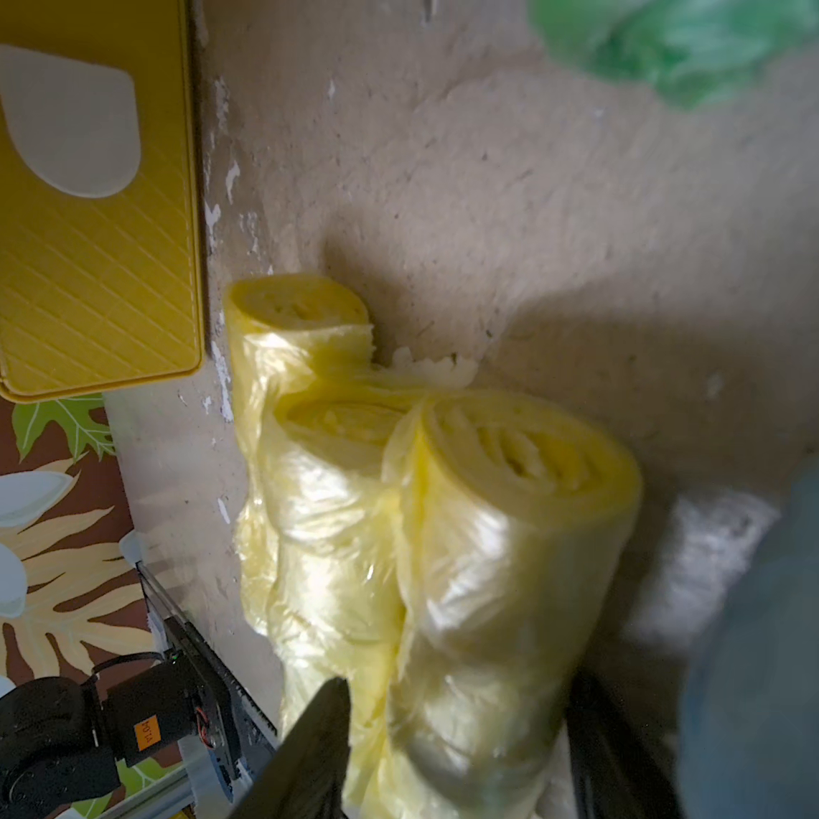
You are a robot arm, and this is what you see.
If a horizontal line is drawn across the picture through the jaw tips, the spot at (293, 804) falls below it.
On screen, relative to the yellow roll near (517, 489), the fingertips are lower.
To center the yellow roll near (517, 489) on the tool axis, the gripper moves 8 millimeters right and 52 millimeters up.
